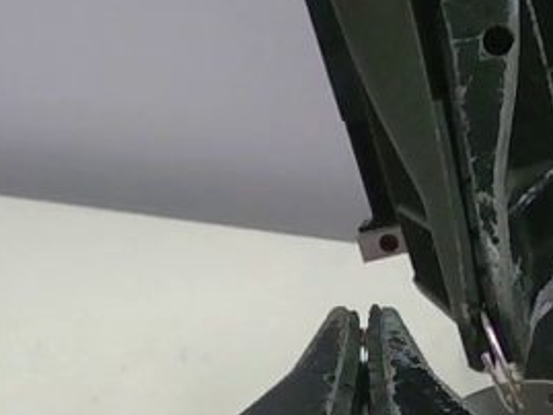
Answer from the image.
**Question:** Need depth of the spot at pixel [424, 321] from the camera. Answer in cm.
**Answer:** Around 68.5 centimeters

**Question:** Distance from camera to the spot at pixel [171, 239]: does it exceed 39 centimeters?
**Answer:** Yes

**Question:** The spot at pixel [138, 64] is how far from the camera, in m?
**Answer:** Around 0.795 meters

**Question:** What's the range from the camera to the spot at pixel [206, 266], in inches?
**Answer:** Around 29.6 inches

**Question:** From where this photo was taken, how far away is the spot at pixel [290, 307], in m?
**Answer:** Around 0.703 meters

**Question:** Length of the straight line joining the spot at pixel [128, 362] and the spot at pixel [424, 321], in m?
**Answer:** Around 0.247 meters

